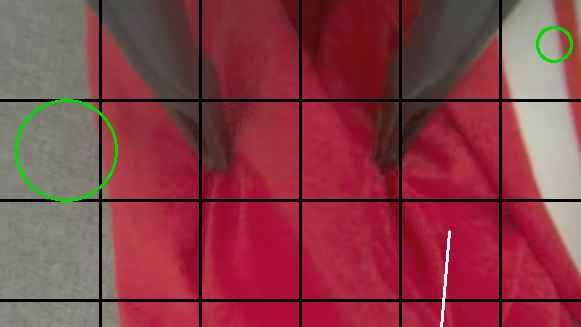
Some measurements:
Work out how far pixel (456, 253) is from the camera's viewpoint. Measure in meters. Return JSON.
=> {"value_m": 0.100}
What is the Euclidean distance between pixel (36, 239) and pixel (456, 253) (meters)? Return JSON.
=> {"value_m": 0.136}
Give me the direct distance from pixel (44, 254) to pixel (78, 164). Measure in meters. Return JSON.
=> {"value_m": 0.034}
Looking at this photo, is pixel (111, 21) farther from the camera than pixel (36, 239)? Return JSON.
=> {"value": false}
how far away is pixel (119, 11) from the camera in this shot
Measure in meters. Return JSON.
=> {"value_m": 0.062}
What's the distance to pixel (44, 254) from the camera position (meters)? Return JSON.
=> {"value_m": 0.121}
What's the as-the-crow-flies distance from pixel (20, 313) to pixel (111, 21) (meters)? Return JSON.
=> {"value_m": 0.117}
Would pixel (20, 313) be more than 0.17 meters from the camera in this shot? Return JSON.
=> {"value": false}
